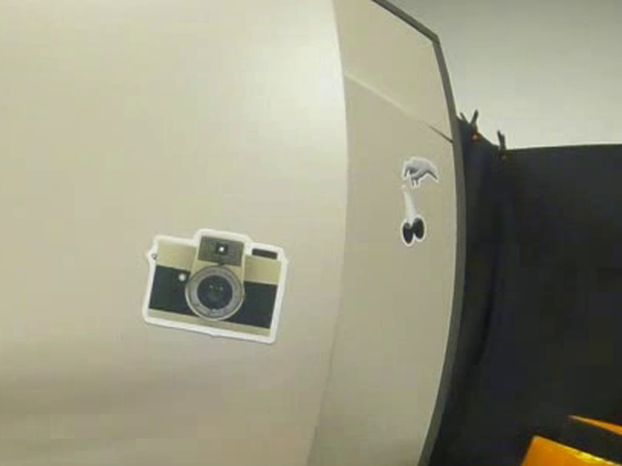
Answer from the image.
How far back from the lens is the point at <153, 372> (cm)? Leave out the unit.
18.3
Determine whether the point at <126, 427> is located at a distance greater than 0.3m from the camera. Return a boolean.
False
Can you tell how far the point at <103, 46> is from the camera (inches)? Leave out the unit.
7.9
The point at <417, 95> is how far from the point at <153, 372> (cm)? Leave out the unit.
40.8
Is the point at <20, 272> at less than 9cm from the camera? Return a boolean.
False
